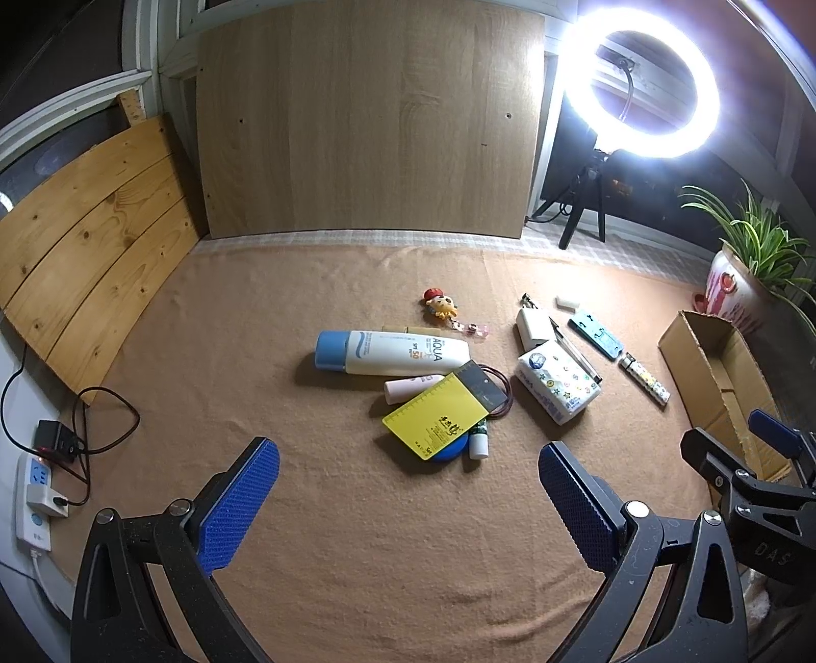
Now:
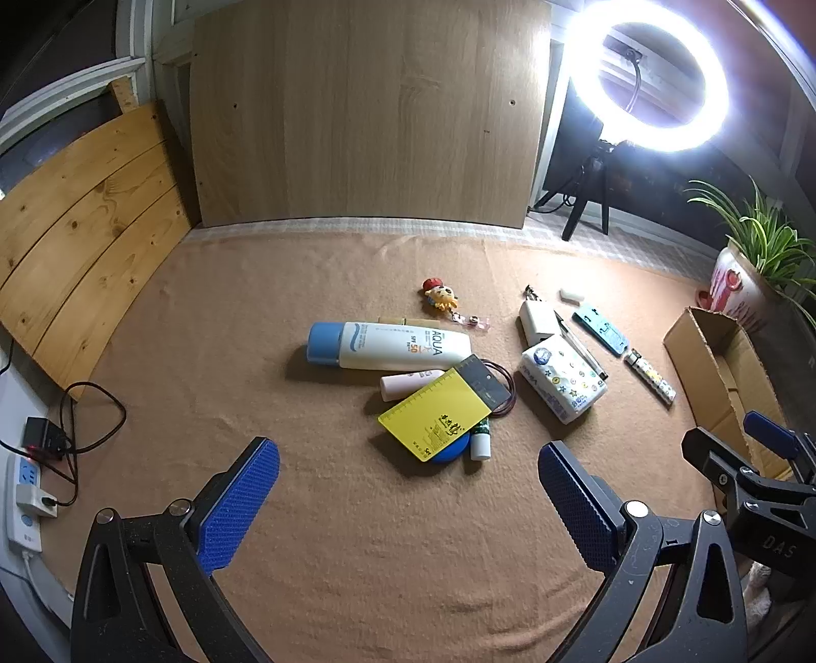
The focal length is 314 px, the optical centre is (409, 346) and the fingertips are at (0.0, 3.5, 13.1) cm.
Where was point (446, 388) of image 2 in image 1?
[446, 391]
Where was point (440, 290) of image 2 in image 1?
[440, 300]
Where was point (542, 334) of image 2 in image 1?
[538, 340]
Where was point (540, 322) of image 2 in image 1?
[535, 328]
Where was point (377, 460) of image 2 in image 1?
[382, 459]
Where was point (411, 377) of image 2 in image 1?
[413, 381]
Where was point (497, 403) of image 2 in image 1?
[494, 405]
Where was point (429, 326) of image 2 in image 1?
[430, 333]
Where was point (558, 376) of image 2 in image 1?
[552, 379]
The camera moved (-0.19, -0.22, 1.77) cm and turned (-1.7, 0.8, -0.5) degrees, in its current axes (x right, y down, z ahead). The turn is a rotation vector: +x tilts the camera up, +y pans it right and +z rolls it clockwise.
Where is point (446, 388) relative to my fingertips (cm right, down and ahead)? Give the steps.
Same point in image 1: (446, 391)
Lens distortion: small
Without the rotation = (446, 391) rotated by (1.7, -0.8, 0.5) degrees = (441, 382)
Shift in y = 382 - 388 = -6 px, too small to triangulate
Estimated depth ≈ 24.9 cm
Right of the camera = (x - centre x) * depth / focal length = (446 - 409) * 24.9 / 314 = 2.9 cm
Down from the camera = (y - centre y) * depth / focal length = (388 - 346) * 24.9 / 314 = 3.3 cm
From the fingertips = (right, down, depth) - fingertips = (2.9, 3.3, 24.9) - (0.0, 3.5, 13.1) = (2.9, -0.2, 11.8) cm
Between the fingers? no
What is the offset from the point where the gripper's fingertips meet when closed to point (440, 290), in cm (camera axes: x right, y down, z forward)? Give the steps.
Same point in image 1: (440, 300)
Lens distortion: small
Without the rotation = (440, 300) rotated by (1.7, -0.8, 0.5) degrees = (436, 291)
Shift in x = 436 - 440 = -4 px, too small to triangulate
Estimated depth ≈ 32.5 cm
Right of the camera = (x - centre x) * depth / focal length = (440 - 409) * 32.5 / 314 = 3.2 cm
Down from the camera = (y - centre y) * depth / focal length = (290 - 346) * 32.5 / 314 = -5.8 cm
From the fingertips = (right, down, depth) - fingertips = (3.2, -5.8, 32.5) - (0.0, 3.5, 13.1) = (3.2, -9.3, 19.4) cm
Between the fingers? no
